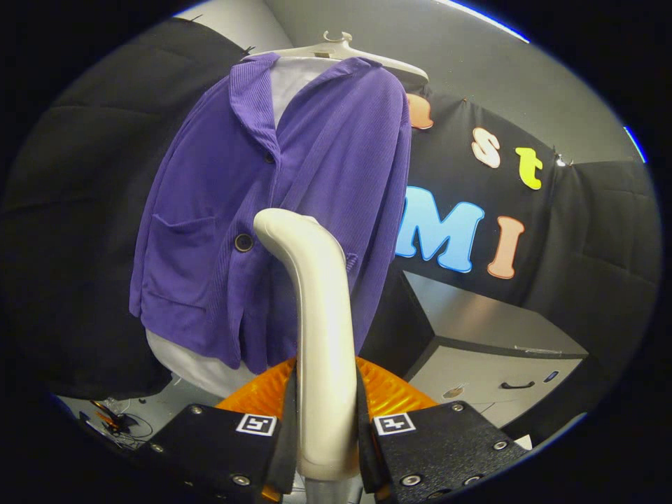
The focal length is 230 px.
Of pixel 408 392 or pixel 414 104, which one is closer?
pixel 408 392

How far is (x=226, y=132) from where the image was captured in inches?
9.67

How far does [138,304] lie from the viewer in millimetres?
279

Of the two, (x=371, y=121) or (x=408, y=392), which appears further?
(x=371, y=121)

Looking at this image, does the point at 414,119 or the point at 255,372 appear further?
the point at 414,119

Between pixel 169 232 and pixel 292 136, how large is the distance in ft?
0.74

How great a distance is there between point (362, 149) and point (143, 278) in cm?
39.8

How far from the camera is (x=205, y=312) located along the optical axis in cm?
26.8

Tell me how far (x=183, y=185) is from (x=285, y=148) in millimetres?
160

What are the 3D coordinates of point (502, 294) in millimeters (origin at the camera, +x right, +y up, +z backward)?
(746, -205, -813)

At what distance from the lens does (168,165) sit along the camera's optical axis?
10.21 inches

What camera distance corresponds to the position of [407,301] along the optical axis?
0.38 meters

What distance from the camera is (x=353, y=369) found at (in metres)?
0.10

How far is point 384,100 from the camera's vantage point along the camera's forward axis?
255 millimetres

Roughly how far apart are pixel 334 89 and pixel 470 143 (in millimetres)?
869

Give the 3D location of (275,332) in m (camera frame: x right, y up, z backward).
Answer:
(-0.079, -0.122, -0.277)

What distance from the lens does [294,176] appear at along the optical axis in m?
0.25

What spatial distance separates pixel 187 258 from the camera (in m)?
0.27

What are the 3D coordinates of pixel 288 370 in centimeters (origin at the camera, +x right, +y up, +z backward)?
(-2.6, -7.6, -11.1)

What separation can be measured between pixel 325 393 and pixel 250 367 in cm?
22.6

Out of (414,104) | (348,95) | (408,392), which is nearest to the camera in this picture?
(408,392)

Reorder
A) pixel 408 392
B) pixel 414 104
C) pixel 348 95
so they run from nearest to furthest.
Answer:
pixel 408 392 → pixel 348 95 → pixel 414 104

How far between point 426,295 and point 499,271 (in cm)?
70.1
